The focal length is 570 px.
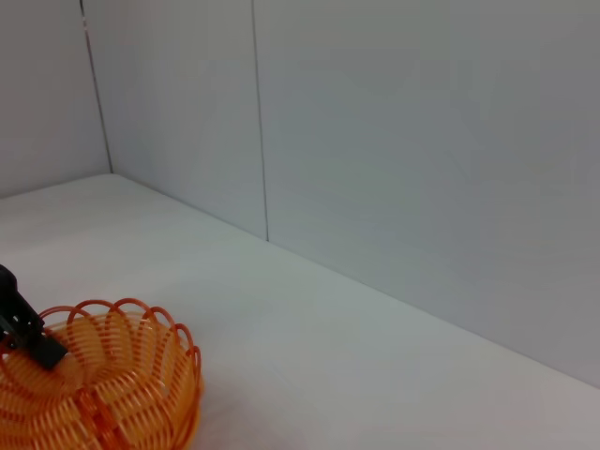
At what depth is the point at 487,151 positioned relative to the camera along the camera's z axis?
416mm

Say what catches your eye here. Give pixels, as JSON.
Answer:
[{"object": "basket", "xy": [103, 384]}]

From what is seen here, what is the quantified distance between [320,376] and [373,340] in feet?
0.21

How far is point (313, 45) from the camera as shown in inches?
19.98

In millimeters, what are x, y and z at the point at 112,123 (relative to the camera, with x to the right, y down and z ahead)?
(-290, -155, 858)

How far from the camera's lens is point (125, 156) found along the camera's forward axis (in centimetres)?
86.4

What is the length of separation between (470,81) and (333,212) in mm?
194

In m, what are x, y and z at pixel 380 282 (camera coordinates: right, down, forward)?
(0.070, 0.054, 0.539)

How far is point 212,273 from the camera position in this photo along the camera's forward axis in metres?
0.59

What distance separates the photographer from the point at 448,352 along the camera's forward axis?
0.46 meters

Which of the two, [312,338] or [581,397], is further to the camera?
[312,338]

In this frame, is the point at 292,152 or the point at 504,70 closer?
the point at 504,70

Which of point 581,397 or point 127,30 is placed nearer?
point 581,397

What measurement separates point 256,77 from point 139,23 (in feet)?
0.77

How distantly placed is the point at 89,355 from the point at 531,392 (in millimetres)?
312

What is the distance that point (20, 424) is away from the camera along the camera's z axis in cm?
36.4

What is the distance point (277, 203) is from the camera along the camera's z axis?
61.6 cm

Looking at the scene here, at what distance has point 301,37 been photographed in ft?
1.69
